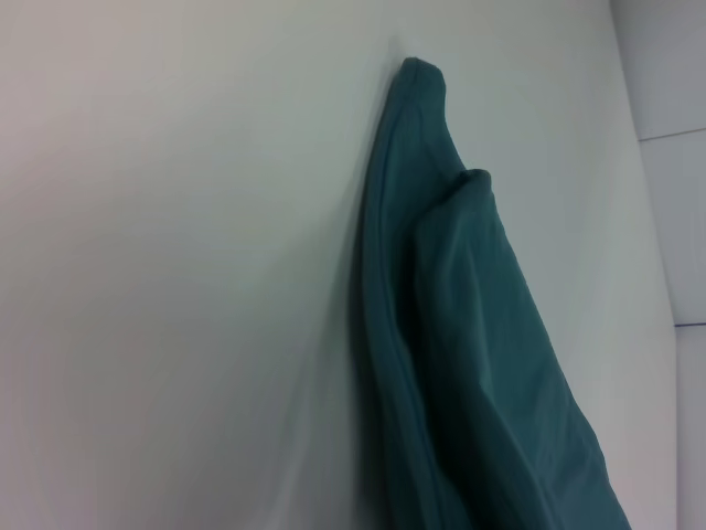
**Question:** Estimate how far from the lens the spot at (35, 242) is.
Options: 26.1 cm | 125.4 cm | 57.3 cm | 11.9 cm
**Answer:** 11.9 cm

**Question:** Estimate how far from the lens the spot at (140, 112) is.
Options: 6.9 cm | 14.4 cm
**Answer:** 14.4 cm

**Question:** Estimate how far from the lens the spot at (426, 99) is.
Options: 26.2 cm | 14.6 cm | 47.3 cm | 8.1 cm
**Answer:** 26.2 cm

